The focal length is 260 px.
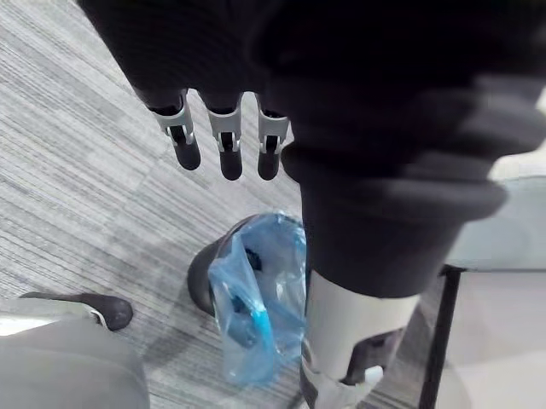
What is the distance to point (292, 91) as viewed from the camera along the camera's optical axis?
0.06m

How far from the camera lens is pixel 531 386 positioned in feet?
2.33

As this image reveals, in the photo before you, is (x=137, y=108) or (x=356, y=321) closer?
(x=356, y=321)

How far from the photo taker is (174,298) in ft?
1.89

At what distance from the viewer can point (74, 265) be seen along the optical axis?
1.629 ft

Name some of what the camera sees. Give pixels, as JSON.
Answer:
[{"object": "blue bag", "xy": [255, 303]}]

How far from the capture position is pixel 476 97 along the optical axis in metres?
0.04

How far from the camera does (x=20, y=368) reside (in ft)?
0.64

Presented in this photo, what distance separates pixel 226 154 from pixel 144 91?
0.262 feet

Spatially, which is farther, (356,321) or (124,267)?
(124,267)

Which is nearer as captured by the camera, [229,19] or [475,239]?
[229,19]

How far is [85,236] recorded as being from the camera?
0.51 meters

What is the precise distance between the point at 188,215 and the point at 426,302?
3.084 ft

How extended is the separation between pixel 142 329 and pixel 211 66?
0.61 m

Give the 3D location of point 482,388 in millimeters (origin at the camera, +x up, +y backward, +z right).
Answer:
(-541, -794, 617)

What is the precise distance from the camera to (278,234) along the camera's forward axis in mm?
473

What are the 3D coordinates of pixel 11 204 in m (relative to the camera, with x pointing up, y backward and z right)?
(0.015, -0.463, -0.487)

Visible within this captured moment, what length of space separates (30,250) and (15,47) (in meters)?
0.40
